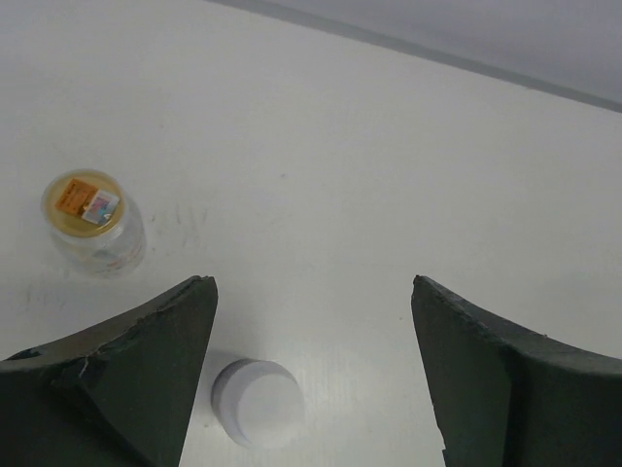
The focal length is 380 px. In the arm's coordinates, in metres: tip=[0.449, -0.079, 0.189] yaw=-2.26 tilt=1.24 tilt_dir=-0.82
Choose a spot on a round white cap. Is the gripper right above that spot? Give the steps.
Round white cap: pixel (258, 403)
Going straight down, the gripper lands at: (236, 327)
Offset right in the picture ≈ 0.001 m
Offset up in the picture ≈ -0.050 m
Picture right, in the arm's axes = (cos(yaw), sin(yaw)) = (cos(-2.26), sin(-2.26)) = (-0.636, -0.772)
Picture up, in the arm's axes = (-sin(yaw), cos(yaw)) = (0.772, -0.636)
Move = offset right * picture right + offset up * picture up = 0.001 * (-0.636, -0.772) + (-0.050) * (0.772, -0.636) = (-0.039, 0.031) m
Goal = tip + move = (0.449, -0.079) + (-0.039, 0.031) = (0.410, -0.048) m
Distance to move = sqrt((-0.039)^2 + 0.031^2) = 0.050 m
Lined up (within 0.02 m)? 0.050 >= 0.02, so no
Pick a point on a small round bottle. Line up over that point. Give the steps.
Small round bottle: pixel (93, 219)
Going straight down, the gripper lands at: (236, 327)
Offset right in the picture ≈ -0.093 m
Offset up in the picture ≈ 0.037 m
Picture right, in the arm's axes = (cos(yaw), sin(yaw)) = (cos(-2.26), sin(-2.26)) = (-0.636, -0.772)
Picture up, in the arm's axes = (-sin(yaw), cos(yaw)) = (0.772, -0.636)
Move = offset right * picture right + offset up * picture up = -0.093 * (-0.636, -0.772) + 0.037 * (0.772, -0.636) = (0.088, 0.048) m
Goal = tip + move = (0.449, -0.079) + (0.088, 0.048) = (0.537, -0.031) m
Distance to move = sqrt(0.088^2 + 0.048^2) = 0.100 m
Lined up before moving (within 0.02 m)? 0.100 >= 0.02, so no
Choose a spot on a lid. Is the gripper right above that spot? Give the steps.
Lid: pixel (70, 199)
Going straight down, the gripper lands at: (236, 327)
Offset right in the picture ≈ -0.105 m
Offset up in the picture ≈ 0.047 m
Picture right, in the arm's axes = (cos(yaw), sin(yaw)) = (cos(-2.26), sin(-2.26)) = (-0.636, -0.772)
Picture up, in the arm's axes = (-sin(yaw), cos(yaw)) = (0.772, -0.636)
Move = offset right * picture right + offset up * picture up = -0.105 * (-0.636, -0.772) + 0.047 * (0.772, -0.636) = (0.103, 0.051) m
Goal = tip + move = (0.449, -0.079) + (0.103, 0.051) = (0.552, -0.028) m
Distance to move = sqrt(0.103^2 + 0.051^2) = 0.115 m
Lined up (within 0.02 m)? 0.115 >= 0.02, so no
